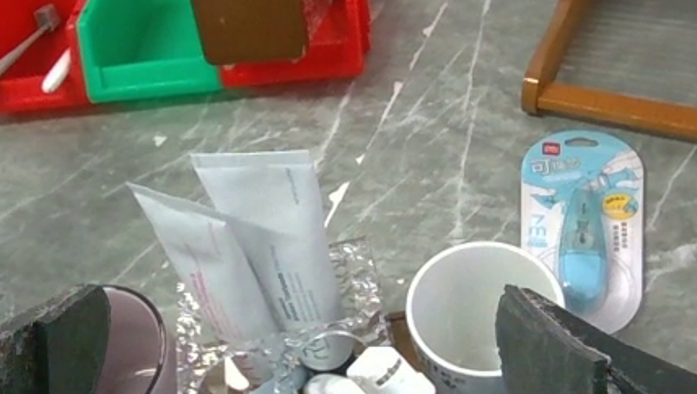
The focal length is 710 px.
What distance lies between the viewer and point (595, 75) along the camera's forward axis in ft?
1.811

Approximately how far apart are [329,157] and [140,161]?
0.534ft

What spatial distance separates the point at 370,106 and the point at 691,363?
30.2 centimetres

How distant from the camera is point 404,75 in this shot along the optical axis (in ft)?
1.949

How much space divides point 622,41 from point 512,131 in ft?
0.413

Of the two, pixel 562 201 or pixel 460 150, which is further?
pixel 460 150

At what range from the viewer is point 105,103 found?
64.8 cm

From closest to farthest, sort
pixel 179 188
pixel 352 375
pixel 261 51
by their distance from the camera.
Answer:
pixel 352 375
pixel 261 51
pixel 179 188

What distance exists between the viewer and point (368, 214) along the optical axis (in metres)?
0.506

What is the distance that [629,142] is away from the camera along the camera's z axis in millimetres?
504

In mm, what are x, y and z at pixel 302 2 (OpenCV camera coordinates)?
(-35, -143, 524)

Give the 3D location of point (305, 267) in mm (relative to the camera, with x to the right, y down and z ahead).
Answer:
(-19, 31, 311)

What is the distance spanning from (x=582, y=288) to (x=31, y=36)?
1.876 ft

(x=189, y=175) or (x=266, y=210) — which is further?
(x=189, y=175)

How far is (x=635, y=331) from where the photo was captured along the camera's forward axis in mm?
413

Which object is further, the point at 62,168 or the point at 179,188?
the point at 62,168

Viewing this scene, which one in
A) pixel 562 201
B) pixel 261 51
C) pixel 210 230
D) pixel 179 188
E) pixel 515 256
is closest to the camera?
pixel 210 230

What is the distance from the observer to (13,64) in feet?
2.221

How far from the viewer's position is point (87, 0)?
0.614 metres

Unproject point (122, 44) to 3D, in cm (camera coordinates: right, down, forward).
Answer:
(-21.0, -14.1, 65.3)

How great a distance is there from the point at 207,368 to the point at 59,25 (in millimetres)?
541

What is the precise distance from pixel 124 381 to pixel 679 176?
38.0 centimetres

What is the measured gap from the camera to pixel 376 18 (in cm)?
65.3
